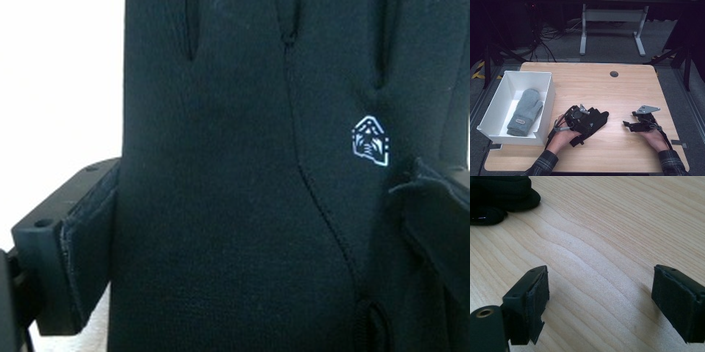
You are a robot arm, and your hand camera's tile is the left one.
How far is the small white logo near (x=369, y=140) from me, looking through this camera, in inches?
~3.9 in
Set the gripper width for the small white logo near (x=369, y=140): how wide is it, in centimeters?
~1.0 cm
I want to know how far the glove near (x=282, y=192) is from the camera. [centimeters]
~9.3 cm
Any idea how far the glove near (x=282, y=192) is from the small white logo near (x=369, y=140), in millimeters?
~30 mm
